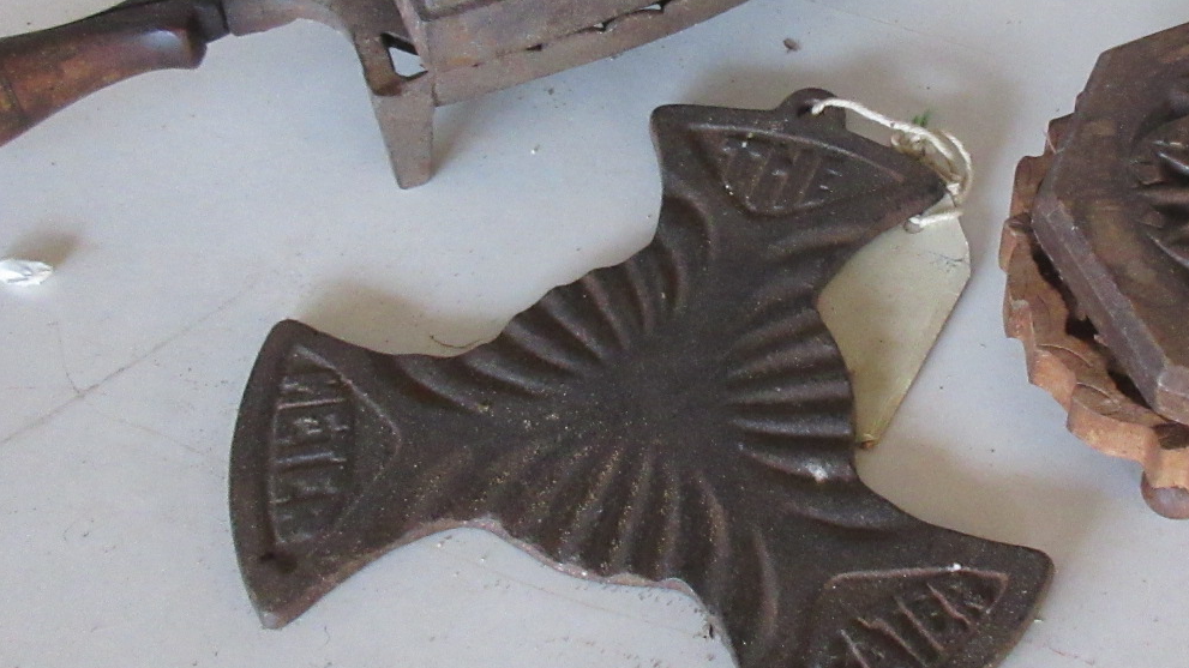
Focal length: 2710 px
Q1. Give the depth of the spot at 526,613 relative to the camera.
A1. 64.5 cm, roughly.

Q2. i need the depth for the auction tag near 893,313
A2. That's 70.2 cm.

Q3. Depth reading at the axe-shaped cast iron trivet near 667,446?
A3. About 66.2 cm from the camera.

Q4. Where along the depth axis is the spot at 132,414, counting from the camera?
A4. Somewhere near 68.1 cm.

Q5. Compute the depth of the spot at 991,42 in camera coordinates.
A5. Looks like 77.1 cm.

